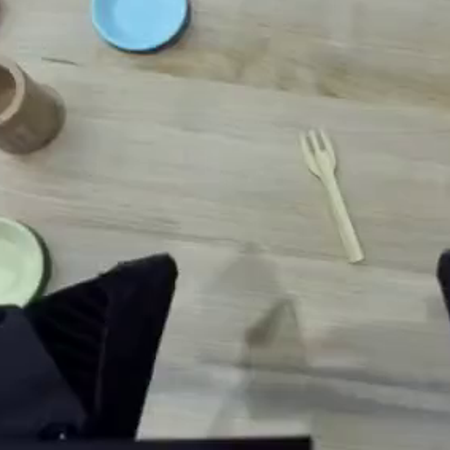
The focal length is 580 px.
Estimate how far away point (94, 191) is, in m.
0.461
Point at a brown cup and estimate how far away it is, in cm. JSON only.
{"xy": [7, 107], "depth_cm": 44.8}
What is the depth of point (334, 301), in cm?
45.0
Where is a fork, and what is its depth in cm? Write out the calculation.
Position in the image: (318, 150)
Endpoints: (311, 131), (355, 261)
Span in pixels = √((355 − 311)² + (261 − 131)²) = 137 px
Real span ≈ 11.1 cm
Depth = focal length × real span ÷ span in pixels = 580 × 11.1 ÷ 137 = 47.0 cm
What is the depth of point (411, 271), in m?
0.456
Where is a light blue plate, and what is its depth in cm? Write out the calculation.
Position in the image: (139, 2)
Endpoints: (91, 8), (188, 8)
Span in pixels = 188 − 91 = 97 px
Real span ≈ 8.0 cm
Depth = focal length × real span ÷ span in pixels = 580 × 8.0 ÷ 97 = 47.8 cm
